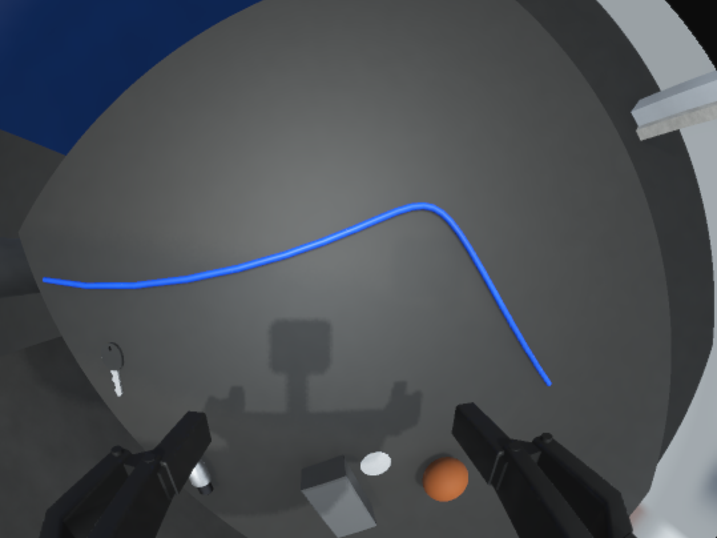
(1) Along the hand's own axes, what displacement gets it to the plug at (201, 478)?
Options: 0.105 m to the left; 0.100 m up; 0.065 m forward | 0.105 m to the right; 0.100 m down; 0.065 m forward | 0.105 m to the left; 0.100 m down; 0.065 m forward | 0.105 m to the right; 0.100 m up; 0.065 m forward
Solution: 0.105 m to the left; 0.100 m down; 0.065 m forward
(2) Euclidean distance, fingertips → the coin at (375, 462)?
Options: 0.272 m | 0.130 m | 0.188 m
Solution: 0.130 m
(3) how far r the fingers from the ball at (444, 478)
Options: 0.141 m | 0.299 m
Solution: 0.141 m
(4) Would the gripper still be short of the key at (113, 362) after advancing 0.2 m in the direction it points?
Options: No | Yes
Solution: No
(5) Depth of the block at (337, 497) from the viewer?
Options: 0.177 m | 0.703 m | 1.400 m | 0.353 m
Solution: 0.177 m
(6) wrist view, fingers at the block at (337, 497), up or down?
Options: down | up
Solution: down
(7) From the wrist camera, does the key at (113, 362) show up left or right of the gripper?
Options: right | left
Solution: left
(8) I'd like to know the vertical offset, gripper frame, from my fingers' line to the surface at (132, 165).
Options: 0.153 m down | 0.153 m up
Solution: 0.153 m up
